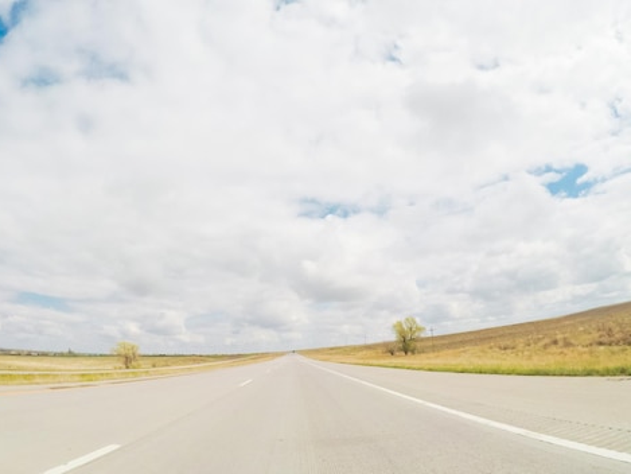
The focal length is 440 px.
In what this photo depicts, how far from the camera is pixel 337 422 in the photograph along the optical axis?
8.05 metres

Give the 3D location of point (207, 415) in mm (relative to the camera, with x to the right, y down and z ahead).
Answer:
(-2353, 3874, 9281)

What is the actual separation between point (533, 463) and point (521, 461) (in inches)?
6.9

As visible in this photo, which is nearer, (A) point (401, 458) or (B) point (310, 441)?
(A) point (401, 458)

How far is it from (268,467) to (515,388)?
950cm

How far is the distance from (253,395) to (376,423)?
301 inches

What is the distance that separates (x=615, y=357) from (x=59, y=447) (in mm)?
19564

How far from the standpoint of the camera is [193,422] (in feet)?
27.1

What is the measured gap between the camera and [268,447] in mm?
5891

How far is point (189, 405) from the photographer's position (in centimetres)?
1108

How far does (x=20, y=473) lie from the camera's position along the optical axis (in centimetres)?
422

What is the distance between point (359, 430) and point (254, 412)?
11.9 ft

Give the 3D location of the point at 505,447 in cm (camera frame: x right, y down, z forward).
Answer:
(215, 242, 521)

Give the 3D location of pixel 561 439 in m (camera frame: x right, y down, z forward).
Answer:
(2.86, 2.39, 5.41)

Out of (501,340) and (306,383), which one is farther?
(501,340)

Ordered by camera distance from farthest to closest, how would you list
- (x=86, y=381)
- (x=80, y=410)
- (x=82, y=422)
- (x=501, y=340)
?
(x=501, y=340)
(x=86, y=381)
(x=80, y=410)
(x=82, y=422)

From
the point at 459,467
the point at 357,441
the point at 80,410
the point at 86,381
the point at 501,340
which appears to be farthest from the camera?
the point at 501,340

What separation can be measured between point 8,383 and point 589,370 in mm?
24147

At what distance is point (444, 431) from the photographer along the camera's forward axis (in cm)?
654

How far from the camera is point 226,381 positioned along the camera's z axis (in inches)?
859

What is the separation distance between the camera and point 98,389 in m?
16.9

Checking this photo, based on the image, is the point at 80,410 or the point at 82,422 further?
the point at 80,410

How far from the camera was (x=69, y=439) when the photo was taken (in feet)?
20.3
